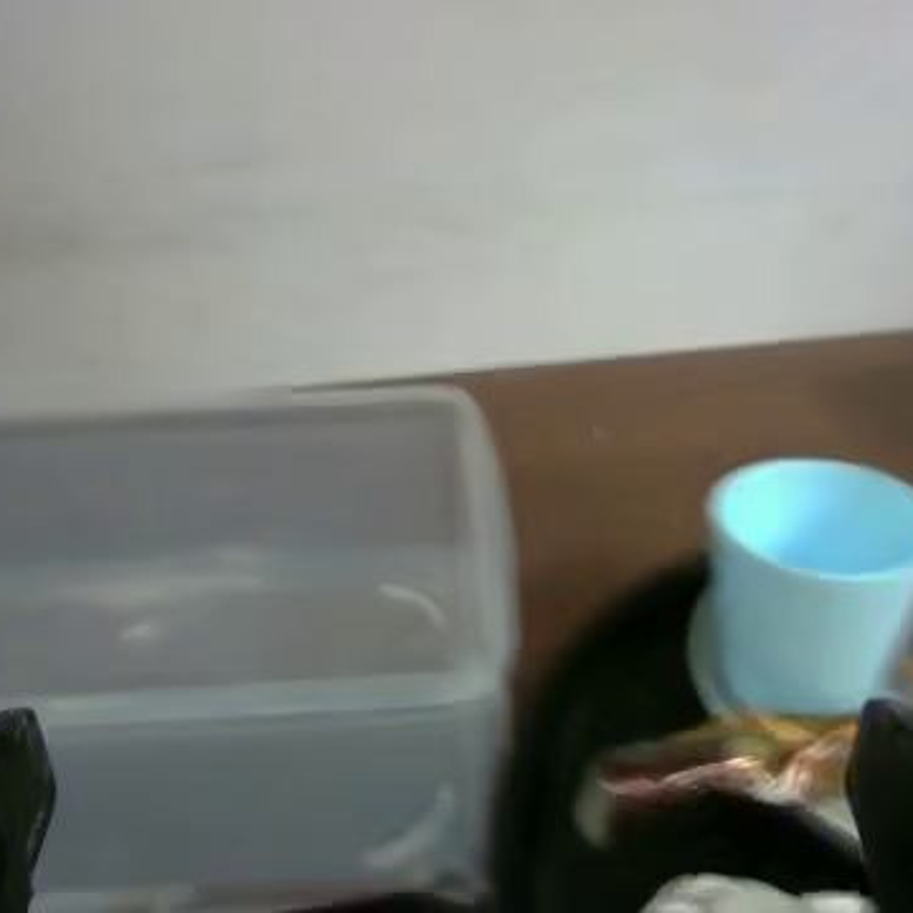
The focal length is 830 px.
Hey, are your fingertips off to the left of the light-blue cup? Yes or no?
Yes.

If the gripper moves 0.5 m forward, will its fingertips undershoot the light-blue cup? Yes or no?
No.

